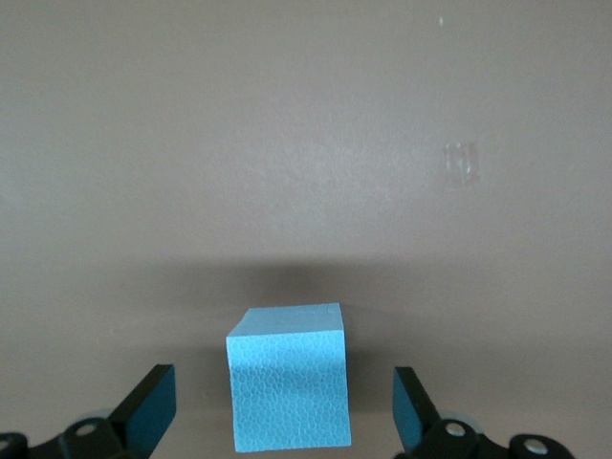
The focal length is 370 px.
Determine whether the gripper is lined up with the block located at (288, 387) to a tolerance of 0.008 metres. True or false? False.
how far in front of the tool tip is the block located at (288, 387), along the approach 2.3 centimetres.
